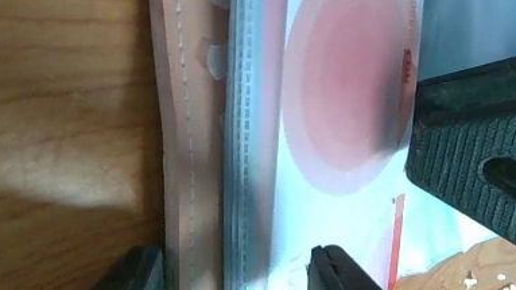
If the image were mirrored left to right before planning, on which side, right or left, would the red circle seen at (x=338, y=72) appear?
left
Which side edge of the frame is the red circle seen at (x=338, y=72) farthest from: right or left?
left
